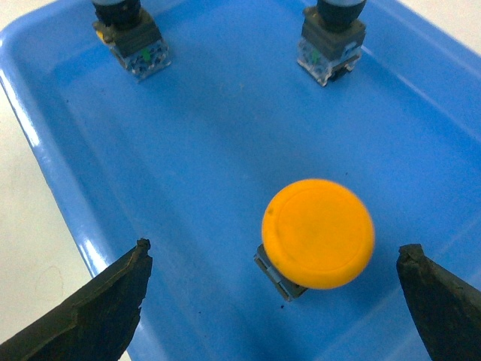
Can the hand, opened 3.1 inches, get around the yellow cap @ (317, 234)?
Yes
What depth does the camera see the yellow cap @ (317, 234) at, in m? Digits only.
0.099
